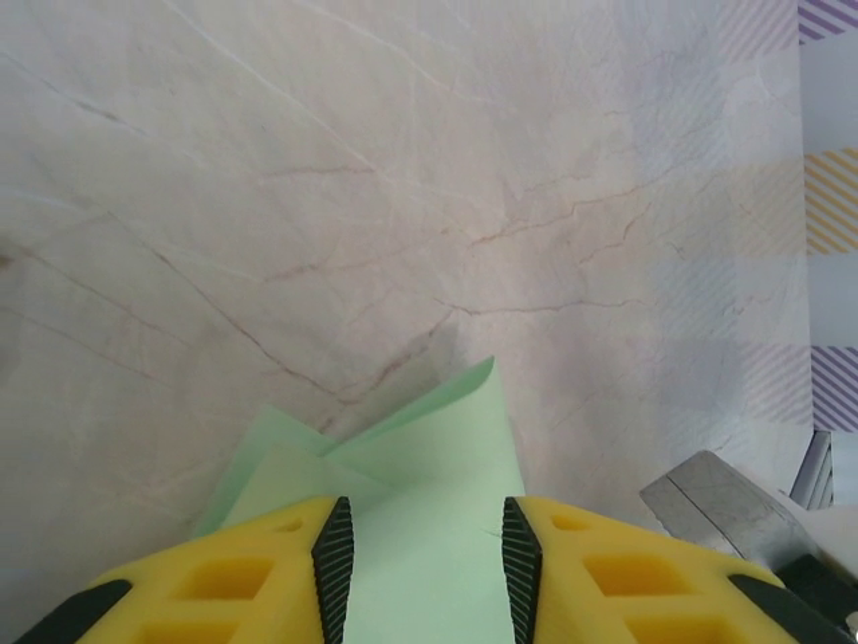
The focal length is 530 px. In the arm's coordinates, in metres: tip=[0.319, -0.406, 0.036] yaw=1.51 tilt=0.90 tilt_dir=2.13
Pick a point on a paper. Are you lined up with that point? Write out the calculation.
Paper: pixel (426, 464)
Going straight down, the gripper lands at: (374, 505)
Error right in the picture ≈ 0.013 m
Error up in the picture ≈ 0.006 m
Picture right, in the arm's axes = (cos(yaw), sin(yaw)) = (cos(1.51), sin(1.51)) = (0.061, 0.998)
Picture up, in the arm's axes = (-sin(yaw), cos(yaw)) = (-0.998, 0.061)
Move = error right × picture right + error up × picture up = 0.013 × (0.061, 0.998) + 0.006 × (-0.998, 0.061) = (-0.005, 0.013) m
Target = tip + move = (0.319, -0.406) + (-0.005, 0.013) = (0.314, -0.393) m
Distance to move = √((-0.005)² + 0.013²) = 0.014 m
Lined up (within 0.02 m)? 0.014 < 0.02, so yes
